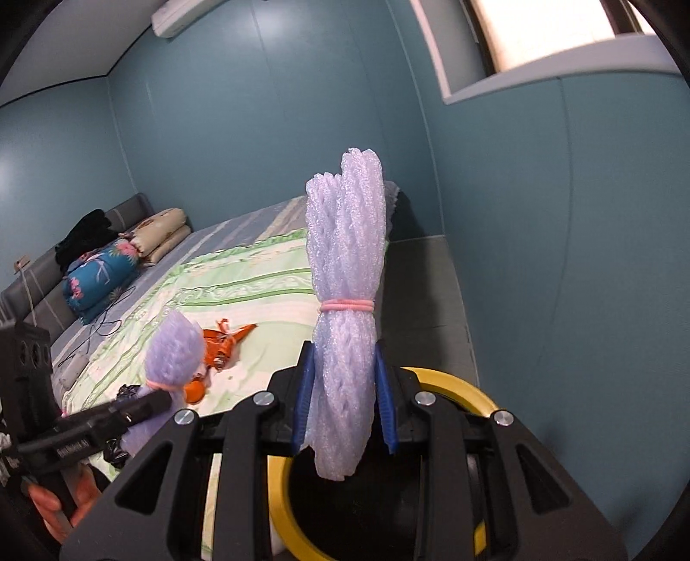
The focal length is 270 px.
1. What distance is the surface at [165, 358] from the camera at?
Around 157 millimetres.
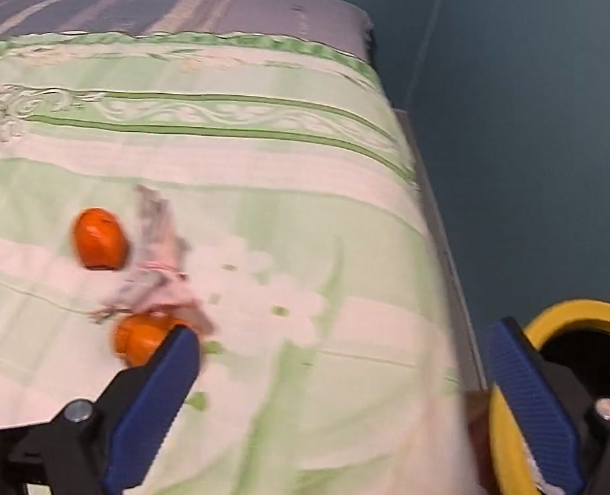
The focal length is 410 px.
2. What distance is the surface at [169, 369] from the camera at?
Around 93 millimetres.
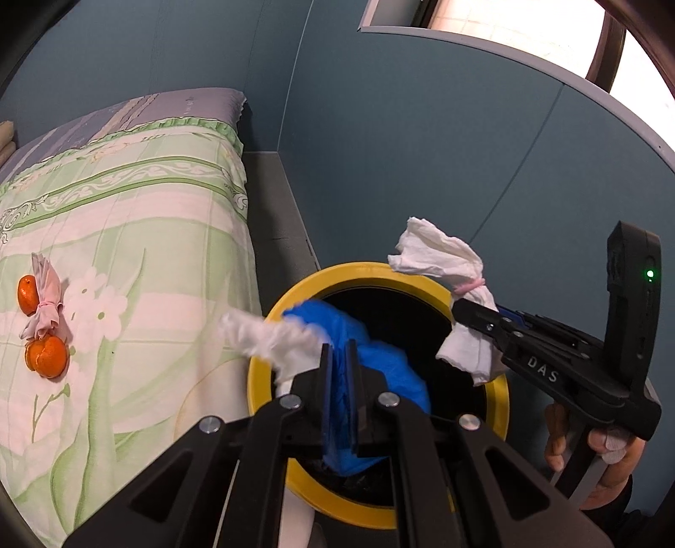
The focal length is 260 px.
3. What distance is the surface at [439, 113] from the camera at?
Around 365 millimetres.
